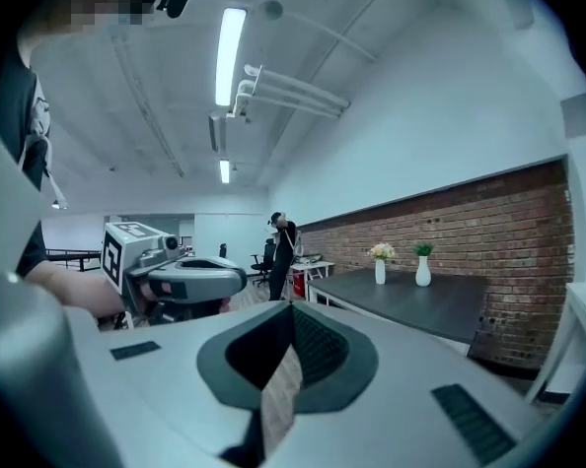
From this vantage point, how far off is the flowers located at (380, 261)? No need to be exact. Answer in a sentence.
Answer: I'd say 3 feet.
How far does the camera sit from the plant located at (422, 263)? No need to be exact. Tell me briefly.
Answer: Approximately 3 feet.
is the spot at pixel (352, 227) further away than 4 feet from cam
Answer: Yes.
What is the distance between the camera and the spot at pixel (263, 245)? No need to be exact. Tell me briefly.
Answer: 16 feet or so.
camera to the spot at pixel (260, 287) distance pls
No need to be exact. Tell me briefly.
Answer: Roughly 12 feet from the viewpoint.
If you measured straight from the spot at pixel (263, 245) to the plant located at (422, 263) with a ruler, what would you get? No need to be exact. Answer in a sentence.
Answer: That's roughly 14 feet.
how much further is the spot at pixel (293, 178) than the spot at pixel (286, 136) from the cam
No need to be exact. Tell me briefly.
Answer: Approximately 2 feet.
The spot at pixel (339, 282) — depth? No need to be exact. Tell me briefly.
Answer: Roughly 4 feet.
